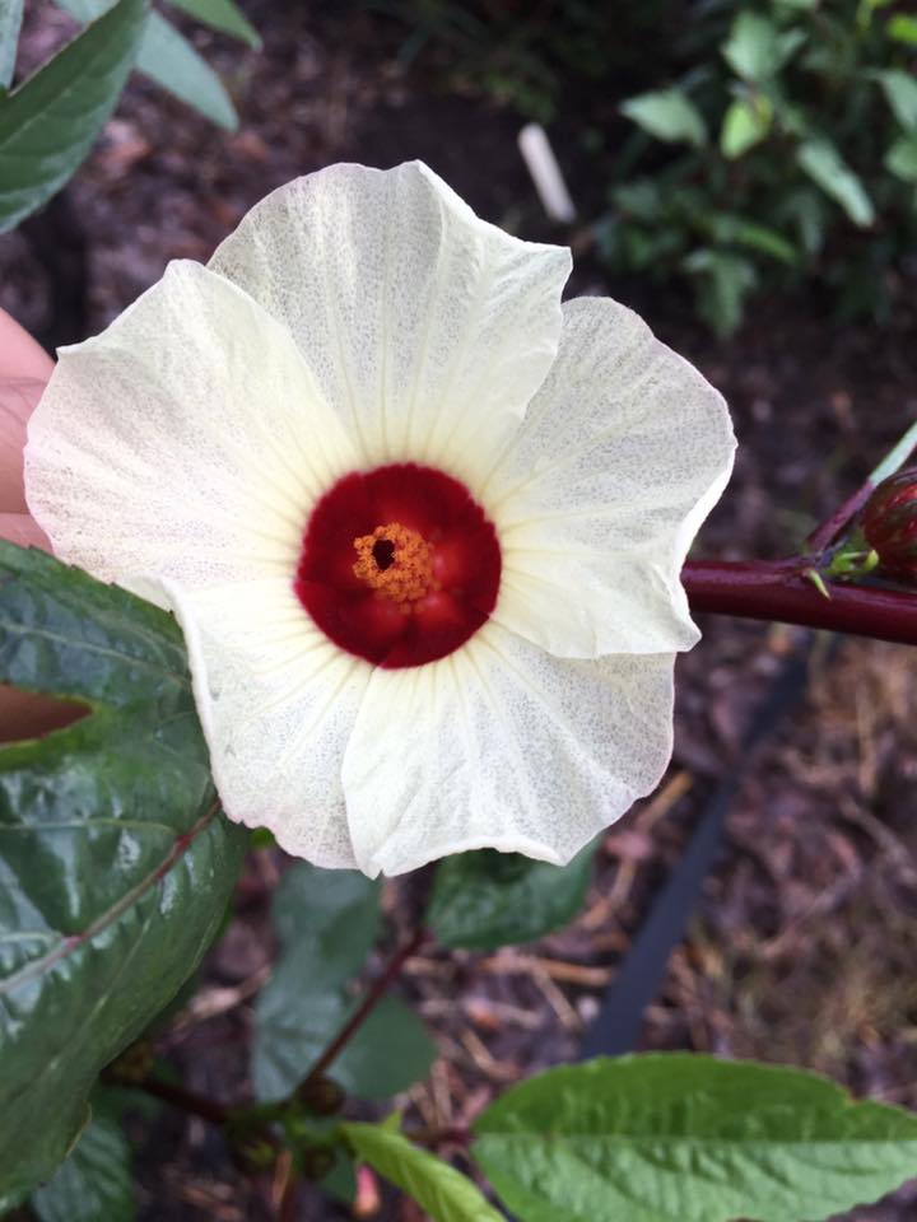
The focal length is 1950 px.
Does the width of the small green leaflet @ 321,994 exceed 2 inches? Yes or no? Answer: no
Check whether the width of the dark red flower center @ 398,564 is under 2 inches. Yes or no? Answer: yes
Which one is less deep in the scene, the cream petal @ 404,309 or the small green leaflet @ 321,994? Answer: the cream petal
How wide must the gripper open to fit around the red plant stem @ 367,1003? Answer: about 0.1 inches
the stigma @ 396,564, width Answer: about 0.4 inches
